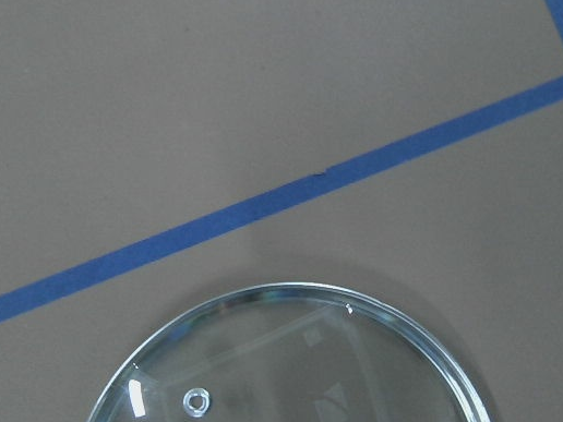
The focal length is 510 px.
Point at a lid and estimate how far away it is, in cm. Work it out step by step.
Pixel: (287, 383)
Edges: (109, 383), (470, 383)
Apparent span = 470 - 109 = 361 px
Real span ~ 15.3 cm
Depth = focal length * real span / apparent span = 510 * 15.3 / 361 = 21.6 cm
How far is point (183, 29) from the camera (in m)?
0.221
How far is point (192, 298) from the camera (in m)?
0.215
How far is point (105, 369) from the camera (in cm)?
21.0
